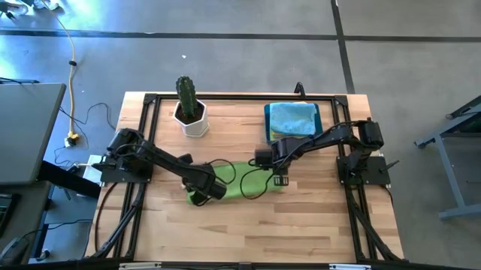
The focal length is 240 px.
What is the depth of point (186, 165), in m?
0.709
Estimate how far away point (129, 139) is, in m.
0.684
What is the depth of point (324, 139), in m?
0.705
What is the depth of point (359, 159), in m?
0.837
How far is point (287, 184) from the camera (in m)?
0.905
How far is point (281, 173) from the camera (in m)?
0.922
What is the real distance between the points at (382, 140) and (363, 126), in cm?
6.3
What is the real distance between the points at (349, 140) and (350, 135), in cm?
1.6
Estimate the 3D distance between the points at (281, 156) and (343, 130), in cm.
19.9
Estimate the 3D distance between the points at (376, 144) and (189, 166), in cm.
54.4
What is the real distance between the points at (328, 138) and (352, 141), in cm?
6.4
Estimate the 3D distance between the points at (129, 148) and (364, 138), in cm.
67.6
